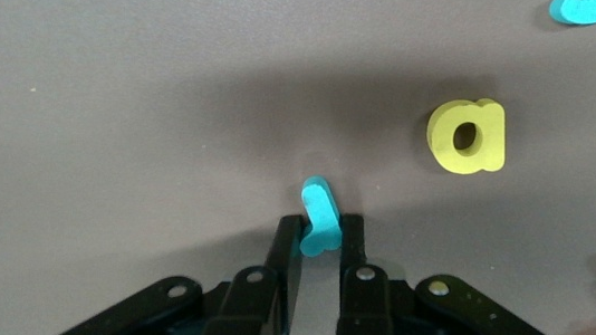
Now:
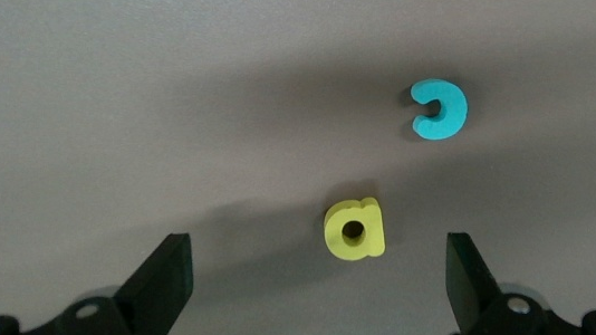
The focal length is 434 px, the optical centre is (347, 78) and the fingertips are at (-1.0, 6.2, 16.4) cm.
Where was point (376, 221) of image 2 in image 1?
[496, 125]
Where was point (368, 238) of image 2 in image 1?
[485, 146]
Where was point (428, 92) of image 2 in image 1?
out of view
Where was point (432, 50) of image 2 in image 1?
out of view
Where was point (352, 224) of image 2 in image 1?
[466, 127]
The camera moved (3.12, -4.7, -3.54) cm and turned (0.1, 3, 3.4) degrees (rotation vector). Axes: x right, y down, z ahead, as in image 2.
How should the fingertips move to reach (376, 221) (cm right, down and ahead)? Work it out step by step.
Same point in image 1: (496, 125)
Lens distortion: small
Without the rotation = (496, 125) rotated by (-0.1, -3, -3.4) degrees = (474, 117)
Disparity in y = 117 - 221 = -104 px
Pixels from centre = 117 - 78 = 39 px
Depth = (focal length * move down - pixels from centre * move ahead) / disparity = (434 * (-4.7) - 39 * (-3.54)) / (-104) = (-2039.8 - (-138.06)) / (-104) = -1901.74 / (-104) = 18.3 cm
Right of the camera = (x - centre x) * depth / focal length = (376 - 347) * 18.3 / 434 = 1.2 cm
Down from the camera = (y - centre y) * depth / focal length = (221 - 78) * 18.3 / 434 = 6.0 cm
Offset = (right, down, depth) - fingertips = (1.2, 6.0, 18.3) - (-1.0, 6.2, 16.4) = (2.2, -0.2, 1.9) cm
Between the fingers? no
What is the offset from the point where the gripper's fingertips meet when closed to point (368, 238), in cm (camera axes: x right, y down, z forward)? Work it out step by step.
Same point in image 1: (485, 146)
Lens distortion: small
Without the rotation = (485, 146) rotated by (-0.1, -3, -3.4) degrees = (464, 138)
Disparity in y = 138 - 238 = -100 px
Pixels from centre = 138 - 78 = 60 px
Depth = (focal length * move down - pixels from centre * move ahead) / disparity = (434 * (-4.7) - 60 * (-3.54)) / (-100) = (-2039.8 - (-212.4)) / (-100) = -1827.4 / (-100) = 18.3 cm
Right of the camera = (x - centre x) * depth / focal length = (368 - 347) * 18.3 / 434 = 0.9 cm
Down from the camera = (y - centre y) * depth / focal length = (238 - 78) * 18.3 / 434 = 6.7 cm
Offset = (right, down, depth) - fingertips = (0.9, 6.7, 18.3) - (-1.0, 6.2, 16.4) = (1.9, 0.5, 1.9) cm
Between the fingers? no
